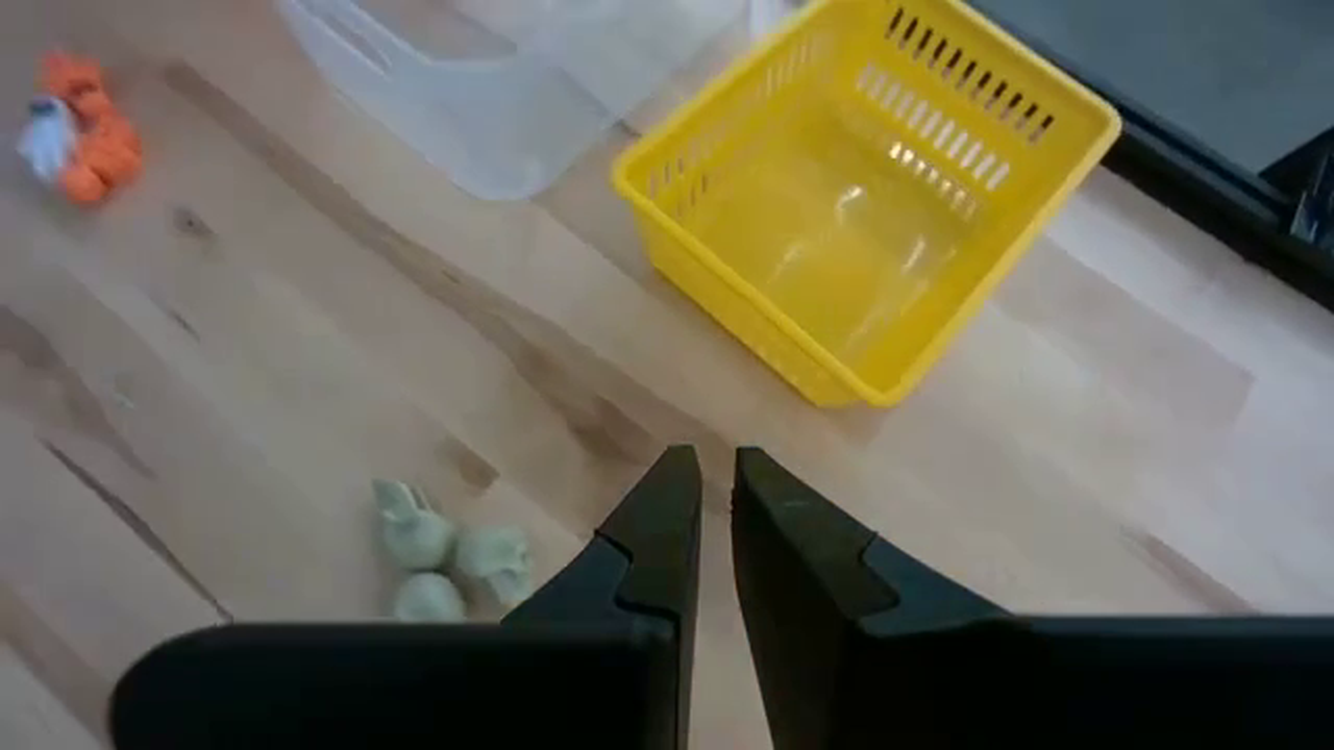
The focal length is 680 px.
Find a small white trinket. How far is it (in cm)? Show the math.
Pixel: (420, 530)
Edge pixels: (386, 547), (426, 505)
Apparent size = sqrt((426 - 386)**2 + (547 - 505)**2) = 58 px
Physical size ~ 1.7 cm
Depth = focal length * physical size / apparent size = 680 * 1.7 / 58 = 19.9 cm
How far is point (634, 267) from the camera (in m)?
0.264
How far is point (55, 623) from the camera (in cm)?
20.4
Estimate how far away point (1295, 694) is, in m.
0.036
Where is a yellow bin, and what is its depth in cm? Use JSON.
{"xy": [845, 188], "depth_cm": 28.3}
